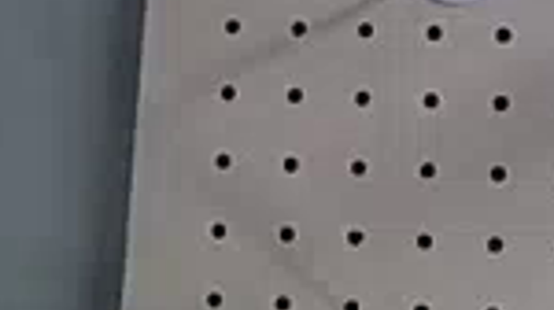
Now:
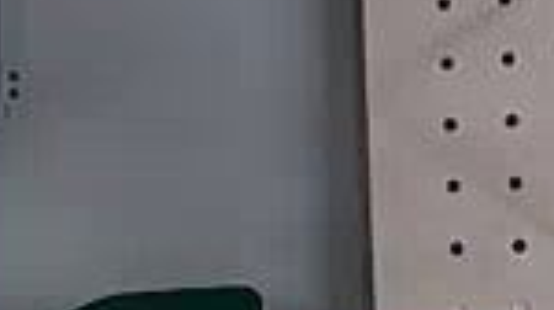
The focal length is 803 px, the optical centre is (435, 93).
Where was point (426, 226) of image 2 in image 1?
[184, 273]
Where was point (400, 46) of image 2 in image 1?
[180, 68]
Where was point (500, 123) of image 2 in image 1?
[278, 166]
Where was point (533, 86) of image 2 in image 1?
[319, 129]
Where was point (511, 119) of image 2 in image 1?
[290, 163]
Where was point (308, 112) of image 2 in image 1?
[85, 128]
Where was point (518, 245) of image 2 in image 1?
[282, 303]
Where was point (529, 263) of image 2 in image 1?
out of view
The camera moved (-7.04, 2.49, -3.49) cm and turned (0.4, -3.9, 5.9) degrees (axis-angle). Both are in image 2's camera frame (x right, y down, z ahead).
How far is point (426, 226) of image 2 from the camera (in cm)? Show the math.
Match in image 1: (184, 273)
Lens distortion: small
Without the rotation = (184, 273) rotated by (-0.4, 3.9, -5.9) degrees = (262, 297)
Disparity in x = 262 - 426 = -164 px
Pixels from centre = 262 - 435 = -173 px
Depth = (focal length · move right - pixels from centre · move ahead) / disparity = (803 · (-7.04) - (-173) · (-3.49)) / (-164) = (-5653.12 - 603.77) / (-164) = -6256.89 / (-164) = 38.2 cm
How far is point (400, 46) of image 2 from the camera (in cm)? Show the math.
Match in image 1: (180, 68)
Lens distortion: small
Without the rotation = (180, 68) rotated by (-0.4, 3.9, -5.9) degrees = (238, 97)
Disparity in x = 238 - 400 = -162 px
Pixels from centre = 238 - 435 = -197 px
Depth = (focal length · move right - pixels from centre · move ahead) / disparity = (803 · (-7.04) - (-197) · (-3.49)) / (-162) = (-5653.12 - 687.53) / (-162) = -6340.65 / (-162) = 39.1 cm
